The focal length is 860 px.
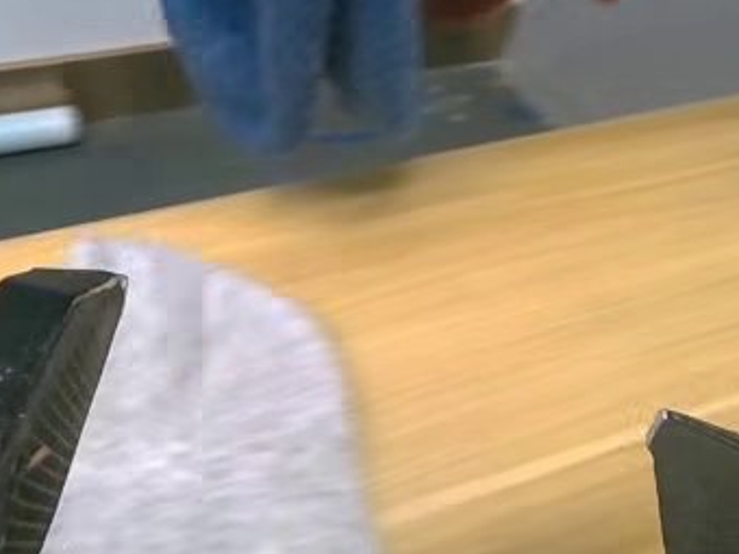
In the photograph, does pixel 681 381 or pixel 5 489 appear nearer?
pixel 5 489

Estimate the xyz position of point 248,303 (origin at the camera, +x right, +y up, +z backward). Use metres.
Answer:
(-0.029, -0.006, -0.206)

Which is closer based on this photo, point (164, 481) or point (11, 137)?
point (164, 481)

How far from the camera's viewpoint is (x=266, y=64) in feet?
0.585

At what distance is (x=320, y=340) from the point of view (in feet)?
0.671

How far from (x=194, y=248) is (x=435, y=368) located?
7.4 centimetres

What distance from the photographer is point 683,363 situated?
20.9 centimetres

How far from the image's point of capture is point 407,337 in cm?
21.7

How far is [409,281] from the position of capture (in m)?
0.228

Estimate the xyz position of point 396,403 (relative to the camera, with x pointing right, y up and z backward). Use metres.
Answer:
(0.006, -0.031, -0.206)

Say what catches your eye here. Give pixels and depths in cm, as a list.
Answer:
- grey sock (192,552): 17.6 cm

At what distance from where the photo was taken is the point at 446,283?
0.227 metres

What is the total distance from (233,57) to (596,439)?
0.117 meters

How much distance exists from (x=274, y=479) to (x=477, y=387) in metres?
0.055

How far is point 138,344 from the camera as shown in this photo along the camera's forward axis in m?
0.200

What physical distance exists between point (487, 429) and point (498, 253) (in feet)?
0.176

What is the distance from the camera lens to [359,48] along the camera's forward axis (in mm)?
186
